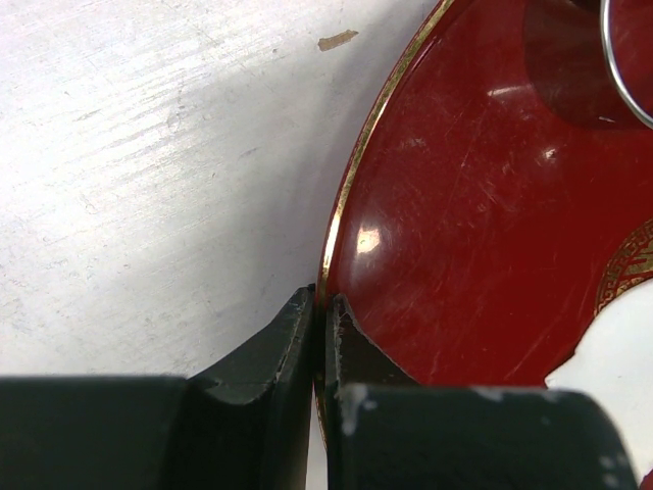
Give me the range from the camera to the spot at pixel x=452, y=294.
161 mm
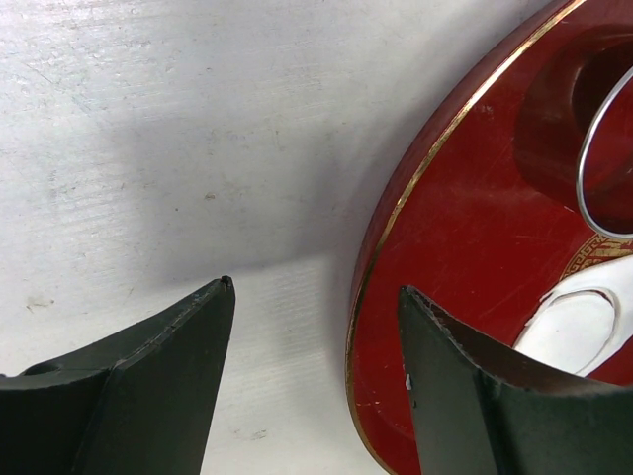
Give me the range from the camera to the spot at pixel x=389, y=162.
158 mm
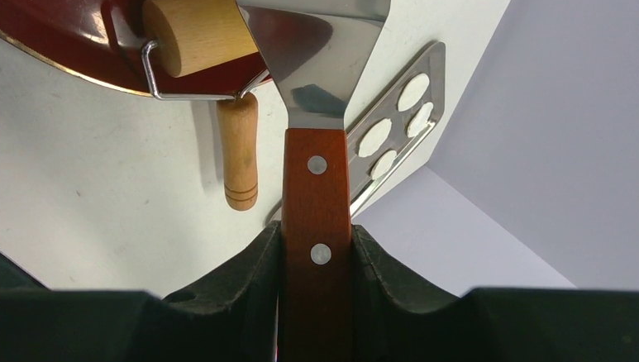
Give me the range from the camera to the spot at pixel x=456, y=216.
836 mm
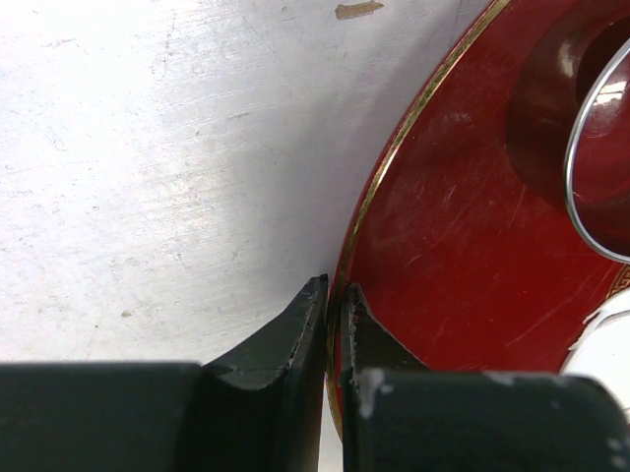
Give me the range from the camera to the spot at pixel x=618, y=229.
123 mm
